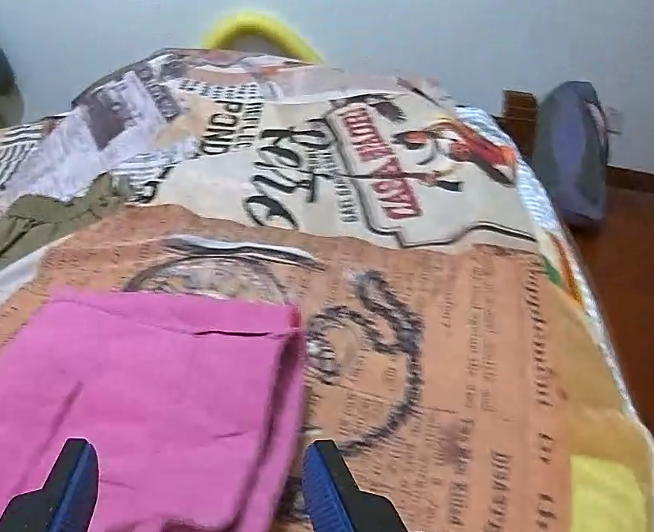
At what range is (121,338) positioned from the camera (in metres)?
0.244

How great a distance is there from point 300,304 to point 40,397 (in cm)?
19.4

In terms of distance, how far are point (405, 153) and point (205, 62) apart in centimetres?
41.4

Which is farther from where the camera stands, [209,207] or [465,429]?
[209,207]

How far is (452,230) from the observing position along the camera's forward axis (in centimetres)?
42.7

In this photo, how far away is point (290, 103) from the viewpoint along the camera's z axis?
0.679 metres

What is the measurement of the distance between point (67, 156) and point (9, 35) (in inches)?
46.83

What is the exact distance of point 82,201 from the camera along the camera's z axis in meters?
0.548

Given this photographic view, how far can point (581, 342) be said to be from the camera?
0.361 m

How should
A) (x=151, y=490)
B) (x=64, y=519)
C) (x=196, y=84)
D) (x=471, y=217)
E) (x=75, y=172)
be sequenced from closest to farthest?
(x=64, y=519) < (x=151, y=490) < (x=471, y=217) < (x=75, y=172) < (x=196, y=84)

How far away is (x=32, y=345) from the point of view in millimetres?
232

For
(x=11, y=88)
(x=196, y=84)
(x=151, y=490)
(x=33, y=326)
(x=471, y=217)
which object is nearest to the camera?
(x=151, y=490)

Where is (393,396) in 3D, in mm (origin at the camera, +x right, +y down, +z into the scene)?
(43, 79, 296)

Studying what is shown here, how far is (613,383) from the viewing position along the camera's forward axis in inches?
13.86

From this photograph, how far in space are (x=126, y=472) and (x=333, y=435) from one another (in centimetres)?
12.5

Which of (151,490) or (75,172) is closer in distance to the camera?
(151,490)

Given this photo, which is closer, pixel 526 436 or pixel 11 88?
pixel 526 436

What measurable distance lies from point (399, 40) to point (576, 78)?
2.021 ft

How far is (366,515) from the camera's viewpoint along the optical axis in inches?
3.35

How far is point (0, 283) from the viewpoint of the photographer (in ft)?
1.119

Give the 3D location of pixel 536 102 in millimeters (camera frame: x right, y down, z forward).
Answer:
(431, -328, 878)

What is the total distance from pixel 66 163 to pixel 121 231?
32.4cm

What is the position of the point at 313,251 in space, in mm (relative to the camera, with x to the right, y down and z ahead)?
(-10, -11, 387)
